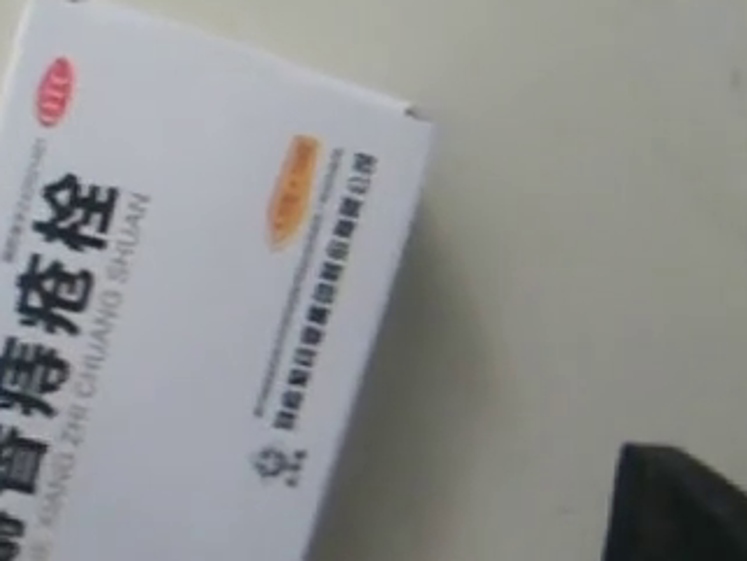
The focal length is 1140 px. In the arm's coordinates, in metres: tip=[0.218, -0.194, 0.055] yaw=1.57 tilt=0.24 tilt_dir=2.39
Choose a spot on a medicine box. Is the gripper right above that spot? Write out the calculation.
Medicine box: at (161, 455)
Where the gripper would land: (203, 400)
Gap right in the picture ≈ -0.006 m
Gap up in the picture ≈ -0.008 m
Picture right, in the arm's axes = (cos(yaw), sin(yaw)) = (cos(1.57), sin(1.57)) = (0.001, 1.000)
Picture up, in the arm's axes = (-sin(yaw), cos(yaw)) = (-1.000, 0.001)
Move = gap right * picture right + gap up * picture up = -0.006 * (0.001, 1.000) + (-0.008) * (-1.000, 0.001) = (0.008, -0.006) m
Goal = tip + move = (0.218, -0.194) + (0.008, -0.006) = (0.226, -0.200) m
Distance to move = sqrt(0.008^2 + (-0.006)^2) = 0.010 m
Lined up (within 0.02 m)? 0.010 < 0.02, so yes
